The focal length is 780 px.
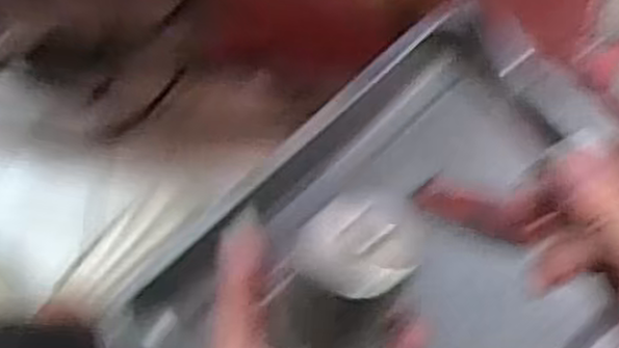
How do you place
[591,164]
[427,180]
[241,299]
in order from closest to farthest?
[591,164] → [241,299] → [427,180]

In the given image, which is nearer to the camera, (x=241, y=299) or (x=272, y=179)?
(x=241, y=299)

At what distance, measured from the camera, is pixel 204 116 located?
97.9 cm

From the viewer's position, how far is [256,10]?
3.118ft

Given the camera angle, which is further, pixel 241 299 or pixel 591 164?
pixel 241 299

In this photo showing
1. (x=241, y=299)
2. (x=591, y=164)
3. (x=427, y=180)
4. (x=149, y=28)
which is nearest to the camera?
(x=591, y=164)

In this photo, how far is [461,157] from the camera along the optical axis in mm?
626

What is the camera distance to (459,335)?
2.014 feet

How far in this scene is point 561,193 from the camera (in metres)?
0.294

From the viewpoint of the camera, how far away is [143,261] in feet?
2.745

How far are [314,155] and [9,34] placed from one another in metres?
0.465

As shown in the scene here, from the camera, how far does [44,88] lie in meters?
0.973

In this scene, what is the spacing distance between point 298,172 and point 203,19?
1.302 feet

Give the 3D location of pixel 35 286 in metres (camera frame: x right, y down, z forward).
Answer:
(-0.291, 0.126, 0.923)

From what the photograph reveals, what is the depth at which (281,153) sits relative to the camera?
0.631 meters

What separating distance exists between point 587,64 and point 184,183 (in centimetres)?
46.7

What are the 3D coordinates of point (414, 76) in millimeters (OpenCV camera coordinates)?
(86, -78, 637)

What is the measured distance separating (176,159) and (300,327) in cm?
65.0

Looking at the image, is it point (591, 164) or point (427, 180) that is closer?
point (591, 164)

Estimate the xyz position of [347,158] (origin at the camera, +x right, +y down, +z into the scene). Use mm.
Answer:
(32, -12, 635)

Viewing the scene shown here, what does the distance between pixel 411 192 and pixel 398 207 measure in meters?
0.015

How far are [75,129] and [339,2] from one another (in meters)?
0.338

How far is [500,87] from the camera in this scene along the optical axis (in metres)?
0.619
